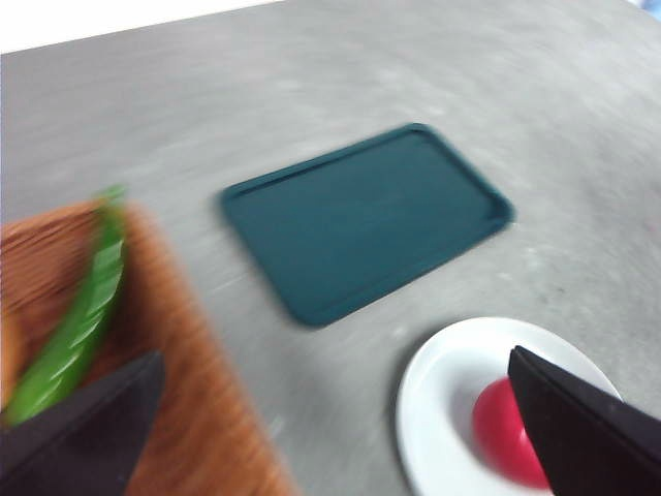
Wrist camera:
which is closer to the gripper fingertips, the plate seen at (465, 357) or the green pepper seen at (60, 366)? The green pepper
I'm trying to figure out the layout here. Is the plate seen at (465, 357) on the left or the right of the basket seen at (208, 446) in the photo? Right
Should the gripper move to the right or to the left in order to line up with the tomato seen at (506, 446)? Right
quick one: in the image, would the tomato seen at (506, 446) go down or up to get to the plate seen at (465, 357)? Up
Hey, in this wrist-cam shot, is the basket seen at (208, 446) down or up from the green pepper seen at (60, 366)? Down
